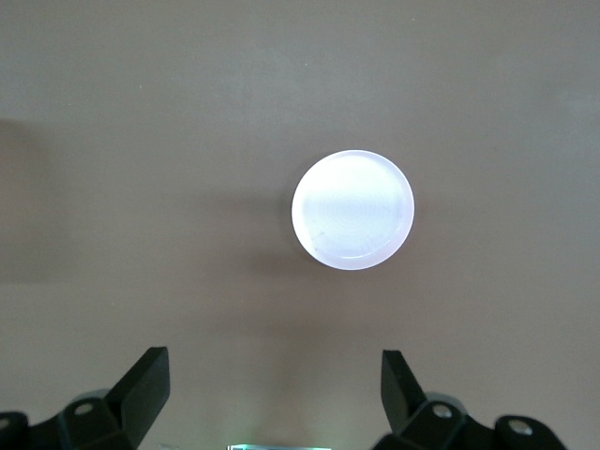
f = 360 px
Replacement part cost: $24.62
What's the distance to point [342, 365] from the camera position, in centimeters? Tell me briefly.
Point [342, 365] is at a depth of 62.9 centimeters.
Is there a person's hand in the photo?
No
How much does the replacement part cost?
$24.62
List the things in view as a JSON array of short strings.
["round white object", "left black gripper finger", "right black gripper finger", "shiny clear edge at the bottom", "grey-brown surface"]
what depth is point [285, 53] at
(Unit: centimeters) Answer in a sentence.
The distance between the camera and point [285, 53] comes out to 51.5 centimeters.
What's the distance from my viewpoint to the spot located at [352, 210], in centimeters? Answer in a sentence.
From the viewpoint of this photo, the spot located at [352, 210] is 56.4 centimeters away.
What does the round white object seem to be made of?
Probably plastic
